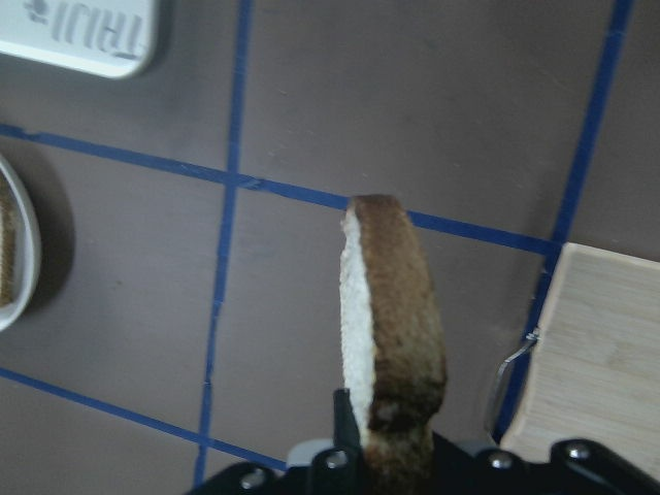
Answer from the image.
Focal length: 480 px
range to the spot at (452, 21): 0.303 metres
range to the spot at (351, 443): 0.123 metres
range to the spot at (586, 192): 0.308 metres
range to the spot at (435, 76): 0.314 metres
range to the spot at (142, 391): 0.436 metres
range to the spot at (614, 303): 0.307 metres
